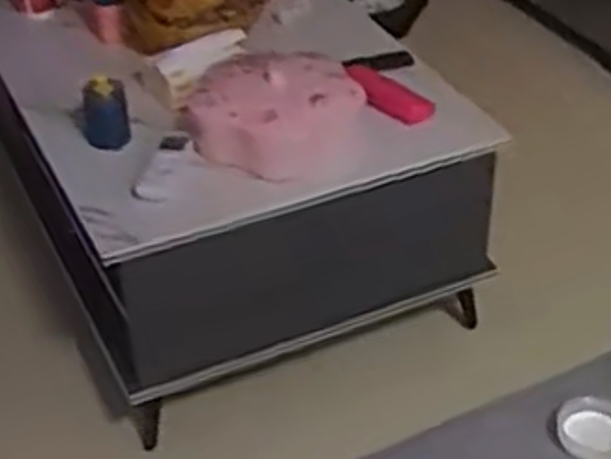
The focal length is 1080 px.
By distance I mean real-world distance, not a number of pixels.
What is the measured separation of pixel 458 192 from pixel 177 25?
47.4cm

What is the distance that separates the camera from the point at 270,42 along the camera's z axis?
186.6 centimetres

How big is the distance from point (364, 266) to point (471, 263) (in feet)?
0.60

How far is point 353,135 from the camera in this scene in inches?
56.91

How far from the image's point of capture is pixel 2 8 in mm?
1898

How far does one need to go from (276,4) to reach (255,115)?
492mm

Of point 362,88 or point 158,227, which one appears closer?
point 158,227

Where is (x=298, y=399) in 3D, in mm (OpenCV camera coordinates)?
(-11, 280, 1766)

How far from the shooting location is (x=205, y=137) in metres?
1.41

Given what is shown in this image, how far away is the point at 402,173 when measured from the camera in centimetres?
146.6

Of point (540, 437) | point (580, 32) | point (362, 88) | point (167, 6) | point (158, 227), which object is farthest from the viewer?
point (580, 32)

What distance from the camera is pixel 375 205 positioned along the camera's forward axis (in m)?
1.44

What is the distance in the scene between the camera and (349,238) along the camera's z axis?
144.2 centimetres

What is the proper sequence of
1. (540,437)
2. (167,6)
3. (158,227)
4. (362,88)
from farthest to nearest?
1. (167,6)
2. (362,88)
3. (158,227)
4. (540,437)

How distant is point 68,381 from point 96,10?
0.60 metres

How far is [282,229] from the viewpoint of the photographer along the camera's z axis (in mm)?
1374

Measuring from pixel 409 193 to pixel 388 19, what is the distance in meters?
0.74

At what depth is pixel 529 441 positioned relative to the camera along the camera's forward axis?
23.23 inches

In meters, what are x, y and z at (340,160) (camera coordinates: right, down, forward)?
(0.046, -0.091, 1.418)

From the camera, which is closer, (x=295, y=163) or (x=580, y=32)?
(x=295, y=163)

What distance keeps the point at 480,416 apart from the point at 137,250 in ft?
2.60

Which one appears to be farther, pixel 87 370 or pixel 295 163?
pixel 87 370

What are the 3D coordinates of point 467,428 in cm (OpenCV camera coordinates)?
(8.9, 11.0, 59.1)
